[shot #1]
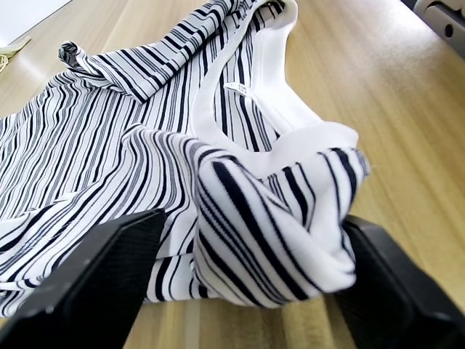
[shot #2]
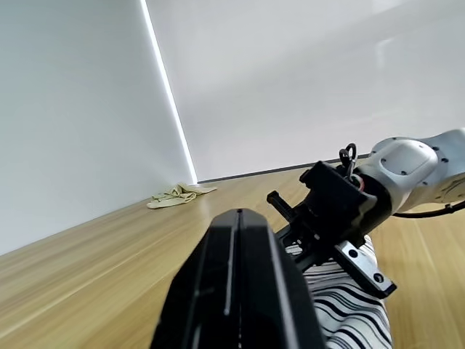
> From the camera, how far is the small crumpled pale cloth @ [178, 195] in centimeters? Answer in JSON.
{"value_cm": 79.7}
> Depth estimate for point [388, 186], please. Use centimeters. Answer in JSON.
{"value_cm": 18.8}
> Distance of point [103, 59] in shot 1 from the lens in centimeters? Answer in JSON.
{"value_cm": 21.3}
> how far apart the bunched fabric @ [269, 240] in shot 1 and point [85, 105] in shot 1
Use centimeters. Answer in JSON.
{"value_cm": 25.1}
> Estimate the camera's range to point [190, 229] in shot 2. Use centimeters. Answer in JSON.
{"value_cm": 46.8}
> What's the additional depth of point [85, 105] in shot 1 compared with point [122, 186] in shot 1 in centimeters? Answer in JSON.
{"value_cm": 9.1}
